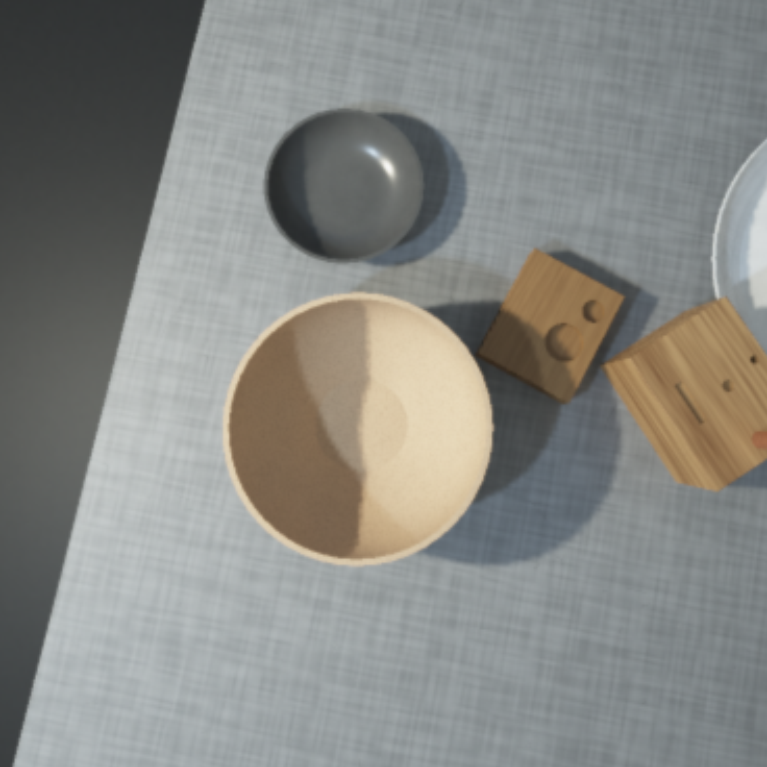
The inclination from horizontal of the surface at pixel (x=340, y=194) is 0 degrees.
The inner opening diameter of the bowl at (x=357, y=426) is 16 centimetres.
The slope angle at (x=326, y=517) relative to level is 49 degrees.
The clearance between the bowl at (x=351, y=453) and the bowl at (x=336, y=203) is 4 centimetres.
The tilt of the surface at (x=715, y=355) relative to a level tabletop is 0 degrees.
